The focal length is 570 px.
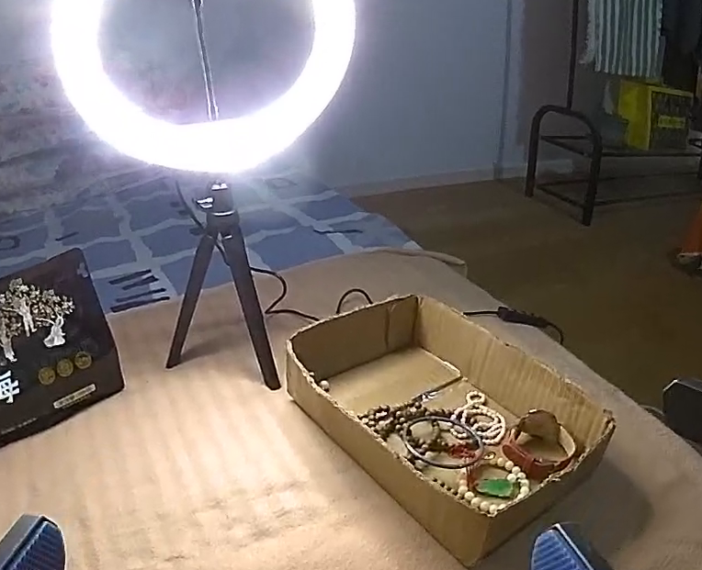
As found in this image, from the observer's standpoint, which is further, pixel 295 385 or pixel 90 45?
pixel 295 385

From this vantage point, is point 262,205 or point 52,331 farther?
point 262,205

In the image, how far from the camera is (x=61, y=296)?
48.9 centimetres

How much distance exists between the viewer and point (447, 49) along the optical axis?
2035 millimetres

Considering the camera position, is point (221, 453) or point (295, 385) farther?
point (295, 385)

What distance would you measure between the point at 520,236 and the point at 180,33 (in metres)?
1.211

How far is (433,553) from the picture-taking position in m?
0.376

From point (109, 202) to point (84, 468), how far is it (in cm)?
81.7

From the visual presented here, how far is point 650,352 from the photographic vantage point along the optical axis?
121.2cm

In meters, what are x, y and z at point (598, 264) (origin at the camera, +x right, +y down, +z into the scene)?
(0.765, -0.081, 1.634)

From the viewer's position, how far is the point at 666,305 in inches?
55.76

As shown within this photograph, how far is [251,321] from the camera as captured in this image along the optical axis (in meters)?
0.554

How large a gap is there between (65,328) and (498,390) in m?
0.420

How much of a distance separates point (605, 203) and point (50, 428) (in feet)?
7.102

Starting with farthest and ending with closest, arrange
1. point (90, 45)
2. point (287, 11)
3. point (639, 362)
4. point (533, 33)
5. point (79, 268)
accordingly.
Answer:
1. point (533, 33)
2. point (639, 362)
3. point (79, 268)
4. point (287, 11)
5. point (90, 45)

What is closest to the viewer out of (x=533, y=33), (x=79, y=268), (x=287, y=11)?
(x=287, y=11)

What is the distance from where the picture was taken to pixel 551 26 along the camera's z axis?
2.186m

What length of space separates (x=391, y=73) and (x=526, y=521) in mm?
1863

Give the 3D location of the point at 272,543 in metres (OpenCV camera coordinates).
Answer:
(-0.056, 0.189, 0.380)

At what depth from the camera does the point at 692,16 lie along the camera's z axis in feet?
5.979

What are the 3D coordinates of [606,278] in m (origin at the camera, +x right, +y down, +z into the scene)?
(0.751, -0.038, 1.544)

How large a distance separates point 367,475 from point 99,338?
0.288 metres

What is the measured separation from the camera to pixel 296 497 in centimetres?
42.1
